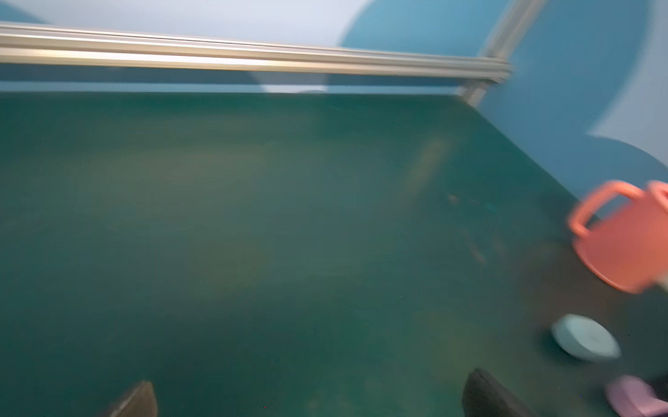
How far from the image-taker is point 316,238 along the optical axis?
0.359m

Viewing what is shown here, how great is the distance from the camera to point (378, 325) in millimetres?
316

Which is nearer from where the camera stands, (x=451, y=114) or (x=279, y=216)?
(x=279, y=216)

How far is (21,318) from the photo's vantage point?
0.695 ft

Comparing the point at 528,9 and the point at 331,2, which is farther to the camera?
the point at 528,9

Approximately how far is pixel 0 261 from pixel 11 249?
0.47 inches

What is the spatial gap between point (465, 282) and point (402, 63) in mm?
391

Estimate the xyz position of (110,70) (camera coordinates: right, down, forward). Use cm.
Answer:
(-30.9, -17.7, 39.0)

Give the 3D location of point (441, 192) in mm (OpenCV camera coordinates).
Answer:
(165, -21, 499)

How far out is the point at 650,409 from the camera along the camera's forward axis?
0.332m

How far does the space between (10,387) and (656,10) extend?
878mm

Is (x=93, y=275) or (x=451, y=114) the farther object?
(x=451, y=114)

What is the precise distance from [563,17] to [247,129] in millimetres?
610

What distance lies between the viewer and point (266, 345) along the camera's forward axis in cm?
26.5

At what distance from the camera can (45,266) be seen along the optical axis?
9.41 inches

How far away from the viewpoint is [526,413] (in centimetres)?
8.6

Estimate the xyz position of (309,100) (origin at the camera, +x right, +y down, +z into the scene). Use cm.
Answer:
(-4.6, -18.0, 54.7)

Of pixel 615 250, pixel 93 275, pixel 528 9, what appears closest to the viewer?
pixel 93 275

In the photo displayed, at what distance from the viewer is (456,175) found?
0.545m

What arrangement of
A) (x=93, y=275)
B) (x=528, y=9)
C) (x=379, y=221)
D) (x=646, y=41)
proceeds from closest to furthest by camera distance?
(x=93, y=275)
(x=379, y=221)
(x=646, y=41)
(x=528, y=9)

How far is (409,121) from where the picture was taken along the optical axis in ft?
2.019

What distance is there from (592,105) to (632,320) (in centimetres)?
34.5

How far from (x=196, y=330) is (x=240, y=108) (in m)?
0.328
